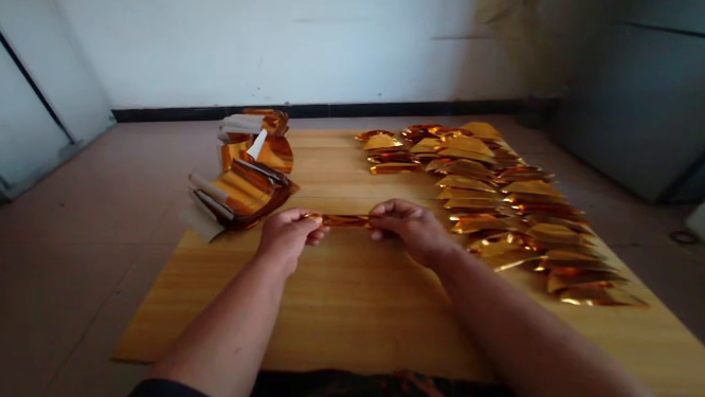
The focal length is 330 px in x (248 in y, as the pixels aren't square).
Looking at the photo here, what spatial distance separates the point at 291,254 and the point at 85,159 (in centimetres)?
180.3

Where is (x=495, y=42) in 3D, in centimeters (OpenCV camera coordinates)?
(72.6, -101.2, 154.4)

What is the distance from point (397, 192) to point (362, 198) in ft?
0.213

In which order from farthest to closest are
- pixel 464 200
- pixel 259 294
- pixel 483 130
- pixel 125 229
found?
pixel 125 229 → pixel 483 130 → pixel 464 200 → pixel 259 294

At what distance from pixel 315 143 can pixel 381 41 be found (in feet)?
3.814

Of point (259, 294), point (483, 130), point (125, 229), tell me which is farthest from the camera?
point (125, 229)

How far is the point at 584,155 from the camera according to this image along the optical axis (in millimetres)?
1636

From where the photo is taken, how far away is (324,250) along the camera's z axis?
0.514 meters

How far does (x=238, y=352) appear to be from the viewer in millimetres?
343

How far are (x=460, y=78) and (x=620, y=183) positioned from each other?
0.928 m

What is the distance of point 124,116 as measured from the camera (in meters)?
1.803

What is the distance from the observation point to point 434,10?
1354 mm

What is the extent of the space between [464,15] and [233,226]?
1627mm

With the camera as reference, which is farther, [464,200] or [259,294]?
[464,200]

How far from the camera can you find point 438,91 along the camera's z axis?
1840 mm

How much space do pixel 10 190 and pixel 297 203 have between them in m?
1.555

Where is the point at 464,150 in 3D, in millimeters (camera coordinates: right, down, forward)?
(221, -128, 687)

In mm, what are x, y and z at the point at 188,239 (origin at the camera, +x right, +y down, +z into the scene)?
(-248, 81, 521)

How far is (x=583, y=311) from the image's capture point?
0.473m

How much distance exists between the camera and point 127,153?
159.2 centimetres

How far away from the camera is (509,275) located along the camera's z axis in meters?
0.495

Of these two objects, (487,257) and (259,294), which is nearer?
(259,294)
